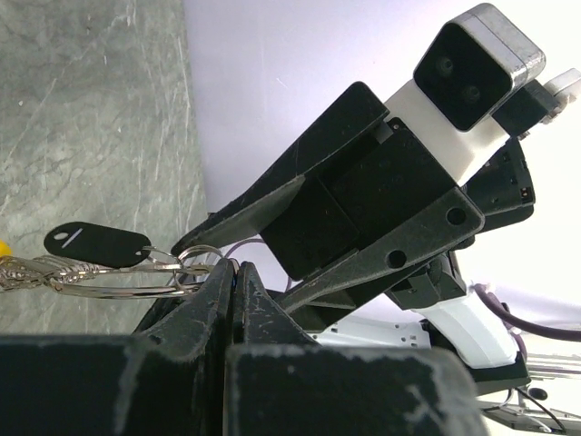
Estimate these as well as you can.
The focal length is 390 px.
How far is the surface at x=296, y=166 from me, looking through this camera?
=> 185 mm
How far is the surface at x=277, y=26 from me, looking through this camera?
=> 627 mm
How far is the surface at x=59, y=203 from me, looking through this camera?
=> 295 mm
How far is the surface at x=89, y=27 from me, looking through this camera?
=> 335 mm
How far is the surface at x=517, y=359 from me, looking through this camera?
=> 452 mm
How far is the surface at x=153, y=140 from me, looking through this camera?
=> 473 mm
